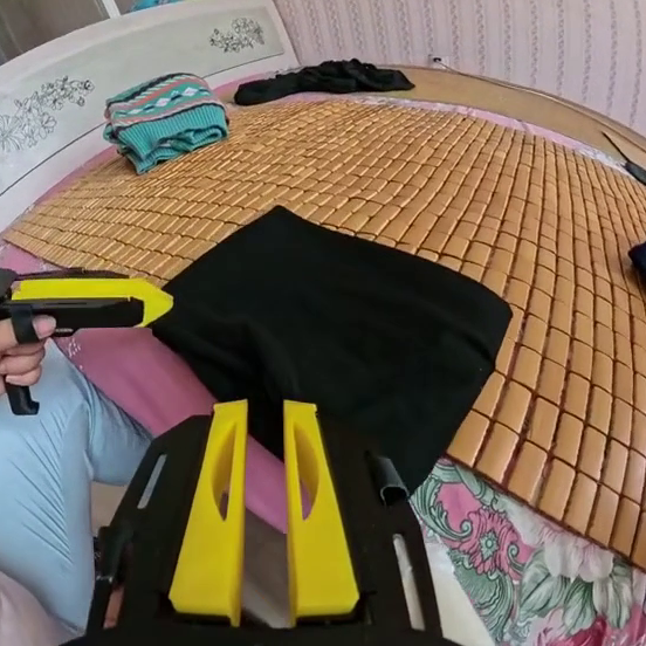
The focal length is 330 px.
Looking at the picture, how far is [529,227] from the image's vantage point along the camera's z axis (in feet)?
1.333

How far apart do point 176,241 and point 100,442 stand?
0.332m

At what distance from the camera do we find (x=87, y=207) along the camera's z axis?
66.0 cm

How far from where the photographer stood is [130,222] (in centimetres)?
52.4

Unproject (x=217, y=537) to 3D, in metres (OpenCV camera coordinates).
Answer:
(-0.022, 0.046, 0.058)

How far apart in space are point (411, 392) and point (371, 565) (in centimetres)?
16.9

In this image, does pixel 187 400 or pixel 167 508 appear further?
pixel 187 400

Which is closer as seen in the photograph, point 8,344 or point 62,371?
point 8,344

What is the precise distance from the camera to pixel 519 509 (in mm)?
186

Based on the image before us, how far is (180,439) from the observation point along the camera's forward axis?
0.087 m

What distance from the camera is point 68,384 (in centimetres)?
36.3

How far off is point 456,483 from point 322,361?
0.434 feet

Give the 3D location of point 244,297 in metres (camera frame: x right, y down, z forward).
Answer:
(-0.073, -0.025, 0.305)

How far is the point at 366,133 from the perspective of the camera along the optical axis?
684 millimetres

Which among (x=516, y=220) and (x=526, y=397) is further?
(x=516, y=220)

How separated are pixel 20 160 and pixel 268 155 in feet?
3.342

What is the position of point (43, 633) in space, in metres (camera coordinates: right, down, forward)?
(-0.267, 0.288, 0.140)

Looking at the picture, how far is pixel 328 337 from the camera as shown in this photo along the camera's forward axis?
0.261 meters

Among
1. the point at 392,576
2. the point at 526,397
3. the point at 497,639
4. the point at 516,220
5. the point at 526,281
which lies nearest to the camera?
the point at 392,576

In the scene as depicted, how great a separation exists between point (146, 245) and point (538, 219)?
1.884 feet

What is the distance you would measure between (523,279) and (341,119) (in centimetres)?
68.7

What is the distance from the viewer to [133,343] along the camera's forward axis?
1.082ft

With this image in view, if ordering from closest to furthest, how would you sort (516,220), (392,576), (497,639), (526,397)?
(392,576) < (497,639) < (526,397) < (516,220)
